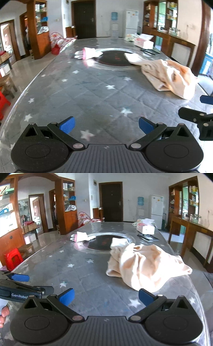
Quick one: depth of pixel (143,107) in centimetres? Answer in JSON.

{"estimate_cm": 21.1}

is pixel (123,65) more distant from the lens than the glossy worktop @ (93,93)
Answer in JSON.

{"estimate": true}

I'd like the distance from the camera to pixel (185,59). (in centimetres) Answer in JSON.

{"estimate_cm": 159.7}

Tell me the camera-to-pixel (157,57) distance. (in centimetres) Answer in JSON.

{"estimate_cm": 47.9}

